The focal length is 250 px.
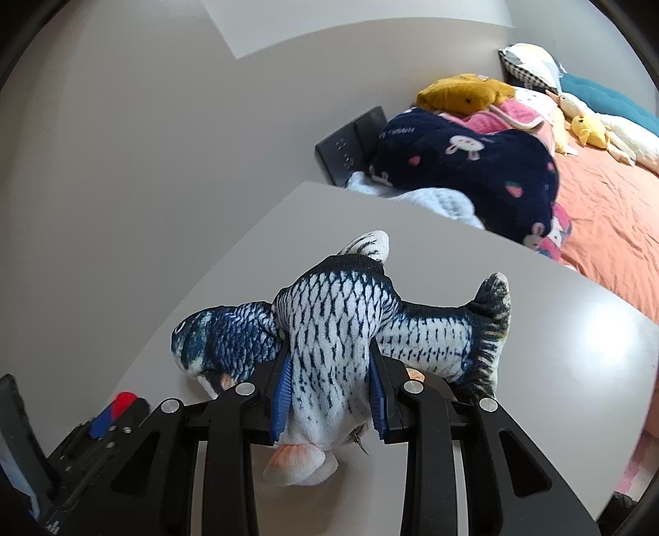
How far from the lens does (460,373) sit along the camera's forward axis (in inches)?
3.95

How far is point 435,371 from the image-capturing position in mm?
100

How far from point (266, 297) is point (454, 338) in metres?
0.192

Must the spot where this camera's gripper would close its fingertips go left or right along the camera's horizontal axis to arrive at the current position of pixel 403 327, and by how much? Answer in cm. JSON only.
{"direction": "right", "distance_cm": 2.9}

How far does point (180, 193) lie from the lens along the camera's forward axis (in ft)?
0.835

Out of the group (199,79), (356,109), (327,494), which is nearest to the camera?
(327,494)

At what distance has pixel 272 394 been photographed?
0.074 m

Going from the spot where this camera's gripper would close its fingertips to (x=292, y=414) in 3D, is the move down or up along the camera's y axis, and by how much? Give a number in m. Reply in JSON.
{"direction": "down", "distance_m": 0.021}

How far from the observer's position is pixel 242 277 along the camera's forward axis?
0.286m

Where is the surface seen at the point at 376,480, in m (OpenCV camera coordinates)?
(0.029, 0.128, 0.119)

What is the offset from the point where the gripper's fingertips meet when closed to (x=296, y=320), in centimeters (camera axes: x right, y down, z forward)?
(-1.5, -1.8, -2.4)

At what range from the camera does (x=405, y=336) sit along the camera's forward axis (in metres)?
0.100

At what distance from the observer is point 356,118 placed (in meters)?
0.374

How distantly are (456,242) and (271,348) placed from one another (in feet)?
0.570

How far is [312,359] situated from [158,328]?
0.313 m

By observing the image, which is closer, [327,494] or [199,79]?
[327,494]

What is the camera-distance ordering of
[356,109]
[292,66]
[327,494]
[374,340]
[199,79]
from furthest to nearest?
[356,109] > [292,66] > [199,79] > [327,494] > [374,340]

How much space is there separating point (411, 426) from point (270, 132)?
13.84 inches

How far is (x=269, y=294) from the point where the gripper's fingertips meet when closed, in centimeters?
14.0

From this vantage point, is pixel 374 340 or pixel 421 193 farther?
pixel 421 193

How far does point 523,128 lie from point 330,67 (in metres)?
0.406

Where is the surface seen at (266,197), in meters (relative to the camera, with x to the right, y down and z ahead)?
(-0.091, -0.113, 0.341)

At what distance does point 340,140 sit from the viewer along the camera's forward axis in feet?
1.208

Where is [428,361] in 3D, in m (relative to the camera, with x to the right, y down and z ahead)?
(0.042, 0.036, 0.099)

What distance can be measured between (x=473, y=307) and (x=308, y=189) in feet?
0.974

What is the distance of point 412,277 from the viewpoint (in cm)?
19.9

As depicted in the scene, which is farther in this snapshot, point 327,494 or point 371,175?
point 371,175
